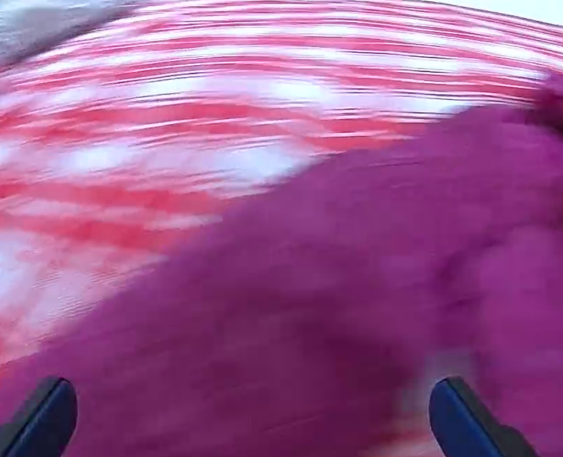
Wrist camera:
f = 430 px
What's the length of the vector from the point at (459, 455) to the spot seen at (317, 299)?
Roughly 117 mm in a straight line.
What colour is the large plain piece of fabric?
It is a deep purple or magenta.
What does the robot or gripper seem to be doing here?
It seems to be handling or moving over some cloth, though the blur makes the exact task hard to tell.
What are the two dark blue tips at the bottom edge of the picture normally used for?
They look like gripper fingertips, which are normally used for grasping and holding things.
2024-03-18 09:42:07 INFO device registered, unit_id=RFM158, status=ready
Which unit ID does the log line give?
The log line gives the unit ID RFM158.
